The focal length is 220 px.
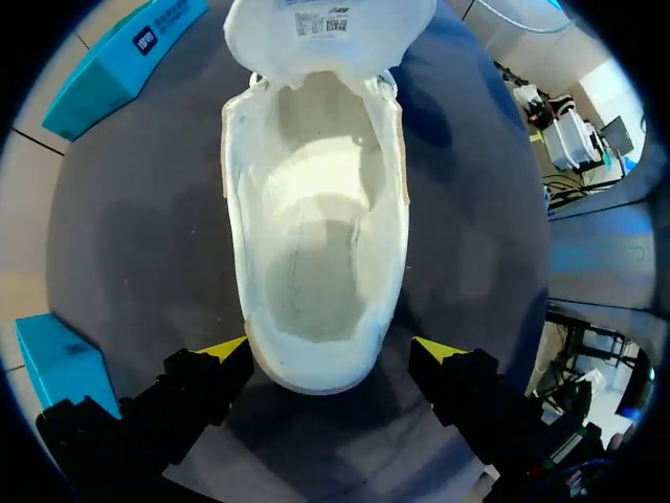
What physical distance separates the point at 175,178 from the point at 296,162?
13.7 cm

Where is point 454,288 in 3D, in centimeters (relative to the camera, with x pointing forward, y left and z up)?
(18.9, -11.8, -3.1)

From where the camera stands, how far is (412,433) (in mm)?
182

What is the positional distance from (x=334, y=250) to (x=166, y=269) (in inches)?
6.65

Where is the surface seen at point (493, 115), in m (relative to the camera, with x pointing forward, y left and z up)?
(0.203, -0.229, 0.201)

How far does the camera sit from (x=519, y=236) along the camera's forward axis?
0.196 m

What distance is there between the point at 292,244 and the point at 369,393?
6.16 inches

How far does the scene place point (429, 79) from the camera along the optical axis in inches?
7.90

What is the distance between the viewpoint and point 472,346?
0.617ft

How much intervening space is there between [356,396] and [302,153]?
0.228 m

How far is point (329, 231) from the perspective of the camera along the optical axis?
18.1 centimetres

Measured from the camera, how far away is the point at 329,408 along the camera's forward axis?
0.591 feet

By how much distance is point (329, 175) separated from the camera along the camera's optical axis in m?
0.178

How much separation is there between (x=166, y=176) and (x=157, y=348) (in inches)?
7.48

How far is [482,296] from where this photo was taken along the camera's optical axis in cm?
19.0

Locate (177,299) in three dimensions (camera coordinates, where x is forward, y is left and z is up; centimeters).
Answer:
(17.7, 15.3, -4.2)

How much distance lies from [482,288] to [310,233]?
0.181m

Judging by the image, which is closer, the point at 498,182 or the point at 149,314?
the point at 149,314

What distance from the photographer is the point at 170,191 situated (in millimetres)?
180
